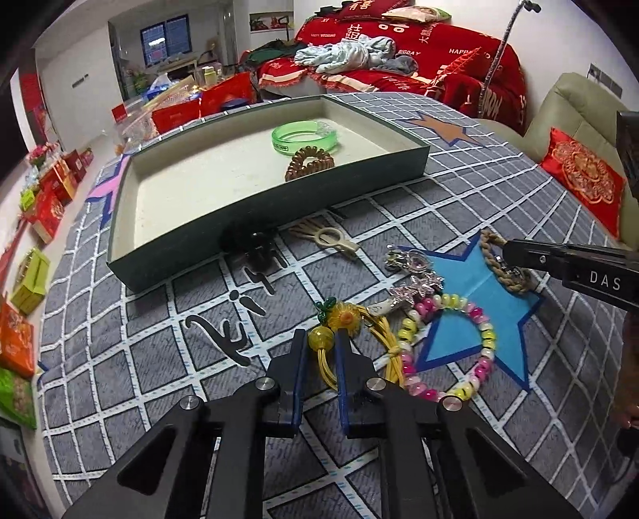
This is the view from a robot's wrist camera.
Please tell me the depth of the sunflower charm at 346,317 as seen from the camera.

The z-distance from the camera to the sunflower charm at 346,317 is 12.8 centimetres.

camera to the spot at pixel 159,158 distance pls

The spot at pixel 159,158 has a depth from the camera of 24.1 centimetres.

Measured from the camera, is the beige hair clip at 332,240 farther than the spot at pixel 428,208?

No.

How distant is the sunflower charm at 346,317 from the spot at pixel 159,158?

Taking depth into account, the spot at pixel 159,158 and the sunflower charm at 346,317 are 30.3 centimetres apart.

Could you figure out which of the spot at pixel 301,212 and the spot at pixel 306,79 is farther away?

Measured from the camera, the farther of the spot at pixel 301,212 and the spot at pixel 306,79 is the spot at pixel 306,79.

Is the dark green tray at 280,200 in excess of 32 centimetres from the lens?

No.

